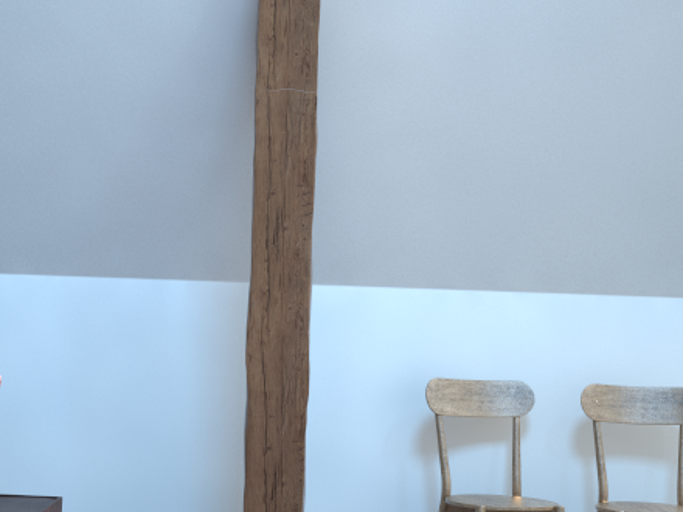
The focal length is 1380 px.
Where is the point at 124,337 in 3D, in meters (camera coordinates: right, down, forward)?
(-0.64, 0.24, 4.06)

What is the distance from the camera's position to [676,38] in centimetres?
362

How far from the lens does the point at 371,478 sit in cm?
407

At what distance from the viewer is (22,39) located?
358 centimetres

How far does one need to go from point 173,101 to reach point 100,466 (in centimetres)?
112

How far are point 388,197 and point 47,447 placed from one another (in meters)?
1.24

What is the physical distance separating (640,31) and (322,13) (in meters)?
0.82

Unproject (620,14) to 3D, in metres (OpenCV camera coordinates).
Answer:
(0.71, -0.62, 3.57)

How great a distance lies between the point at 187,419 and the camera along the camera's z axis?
406cm

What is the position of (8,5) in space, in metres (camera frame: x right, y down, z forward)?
(-0.87, -0.66, 3.51)

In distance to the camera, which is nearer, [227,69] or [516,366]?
[227,69]

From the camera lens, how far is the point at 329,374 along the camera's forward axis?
13.4ft

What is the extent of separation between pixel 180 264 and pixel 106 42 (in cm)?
76

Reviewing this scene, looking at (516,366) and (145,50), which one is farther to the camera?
(516,366)

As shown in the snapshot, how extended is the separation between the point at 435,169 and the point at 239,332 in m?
0.76

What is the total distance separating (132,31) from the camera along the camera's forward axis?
357 cm

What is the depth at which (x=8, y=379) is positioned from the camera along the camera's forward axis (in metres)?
4.04

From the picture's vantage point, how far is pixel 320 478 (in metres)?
4.06

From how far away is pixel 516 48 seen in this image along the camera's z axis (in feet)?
11.9

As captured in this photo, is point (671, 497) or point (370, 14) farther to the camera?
point (671, 497)

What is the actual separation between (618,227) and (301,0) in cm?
119
